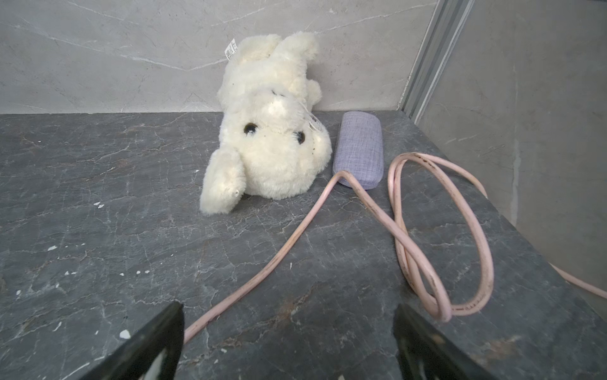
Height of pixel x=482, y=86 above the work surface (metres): 0.07
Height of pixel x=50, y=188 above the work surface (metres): 0.00
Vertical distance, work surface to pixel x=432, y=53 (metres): 0.09
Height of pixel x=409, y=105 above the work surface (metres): 0.00
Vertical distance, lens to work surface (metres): 0.19
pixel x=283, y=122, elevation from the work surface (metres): 0.09
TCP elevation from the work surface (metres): 0.09
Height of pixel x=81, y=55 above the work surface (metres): 0.08
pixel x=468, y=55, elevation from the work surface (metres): 0.10
